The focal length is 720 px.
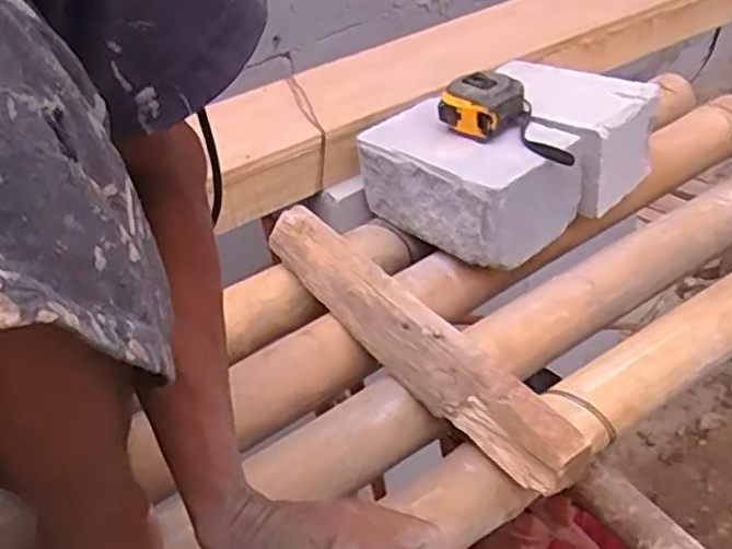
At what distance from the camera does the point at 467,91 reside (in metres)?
0.676

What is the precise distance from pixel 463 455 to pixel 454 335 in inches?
3.78

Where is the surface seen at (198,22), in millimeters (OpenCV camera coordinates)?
(-62, -93, 264)

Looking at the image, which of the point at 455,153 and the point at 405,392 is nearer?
the point at 405,392

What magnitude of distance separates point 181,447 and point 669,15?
0.873 metres

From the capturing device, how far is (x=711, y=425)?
2.359 m

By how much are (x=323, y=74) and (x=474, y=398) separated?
1.611 feet

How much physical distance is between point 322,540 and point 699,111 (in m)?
0.700

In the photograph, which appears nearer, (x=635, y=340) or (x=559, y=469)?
(x=559, y=469)

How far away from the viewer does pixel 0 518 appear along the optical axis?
519mm

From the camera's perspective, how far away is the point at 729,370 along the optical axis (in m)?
2.426

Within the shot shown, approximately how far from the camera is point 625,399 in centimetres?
57.7

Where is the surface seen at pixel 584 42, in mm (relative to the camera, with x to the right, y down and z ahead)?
(266, -283, 870)

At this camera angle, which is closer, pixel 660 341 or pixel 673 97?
pixel 660 341

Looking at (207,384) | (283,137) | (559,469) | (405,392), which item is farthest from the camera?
(283,137)

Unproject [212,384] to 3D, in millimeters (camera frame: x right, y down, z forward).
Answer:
(-84, 60, 391)

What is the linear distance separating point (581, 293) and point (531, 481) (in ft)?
0.708

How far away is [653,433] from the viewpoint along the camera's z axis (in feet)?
7.604

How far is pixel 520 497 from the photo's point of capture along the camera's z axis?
518mm

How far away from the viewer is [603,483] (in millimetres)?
565

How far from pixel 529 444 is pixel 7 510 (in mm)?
378

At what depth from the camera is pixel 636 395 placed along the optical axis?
0.580 meters

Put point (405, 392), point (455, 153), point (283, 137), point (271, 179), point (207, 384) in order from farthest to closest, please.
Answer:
point (283, 137)
point (271, 179)
point (455, 153)
point (405, 392)
point (207, 384)
